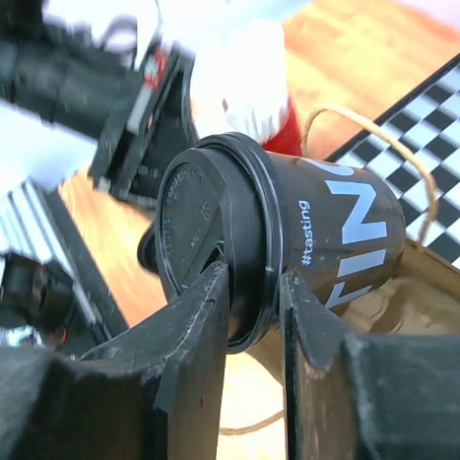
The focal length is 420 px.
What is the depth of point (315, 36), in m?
0.786
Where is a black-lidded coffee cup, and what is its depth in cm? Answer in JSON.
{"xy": [274, 213], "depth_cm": 14.5}
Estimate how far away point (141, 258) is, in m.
0.578
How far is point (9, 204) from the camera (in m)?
0.786
